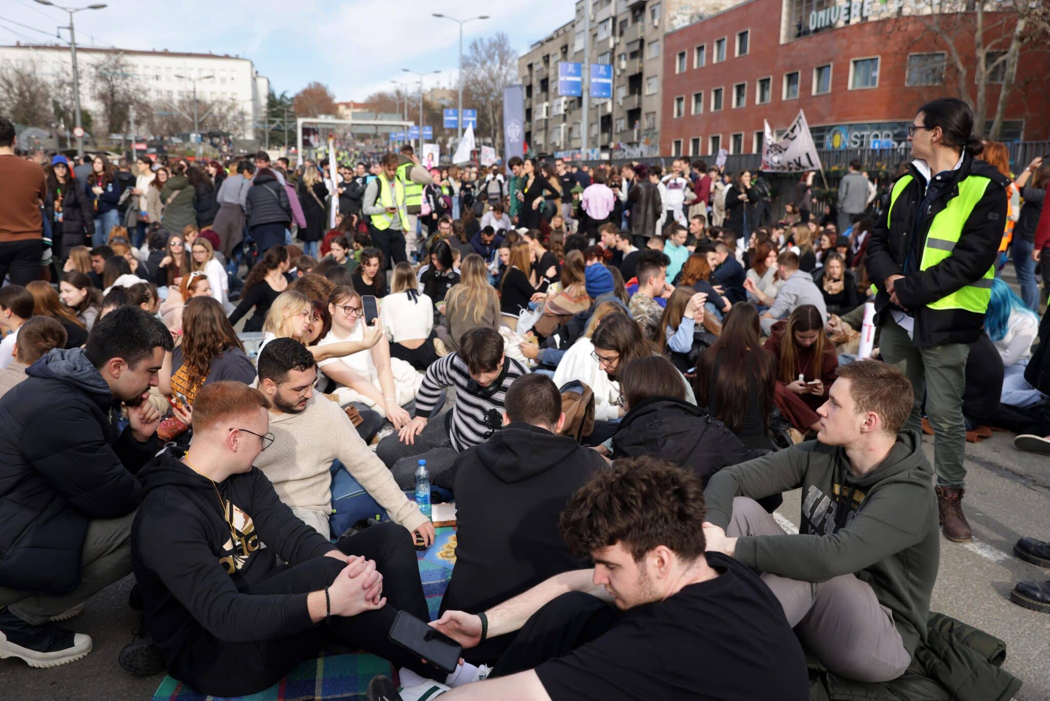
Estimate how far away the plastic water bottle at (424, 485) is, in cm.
500.8
